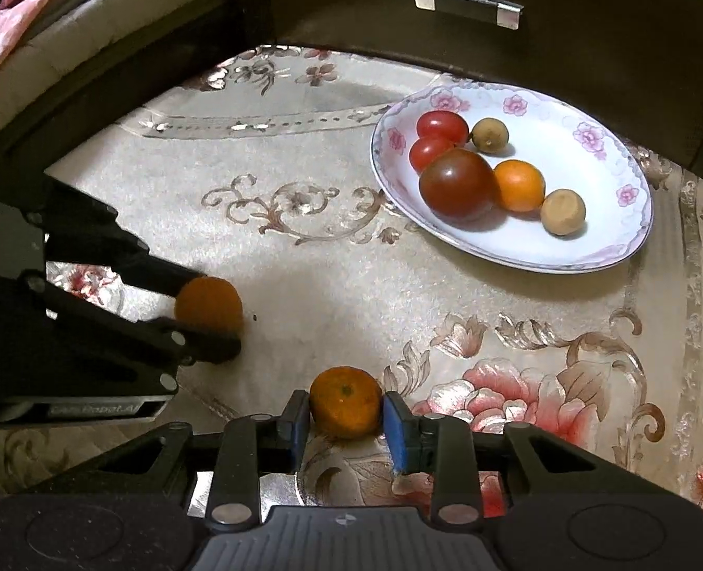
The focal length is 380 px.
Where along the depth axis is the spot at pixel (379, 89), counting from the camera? Roughly 314 mm
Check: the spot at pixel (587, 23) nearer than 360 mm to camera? Yes
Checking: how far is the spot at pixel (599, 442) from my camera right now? Roughly 142 mm
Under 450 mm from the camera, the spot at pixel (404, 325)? Yes
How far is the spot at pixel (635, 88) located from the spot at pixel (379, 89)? Roughly 224 mm
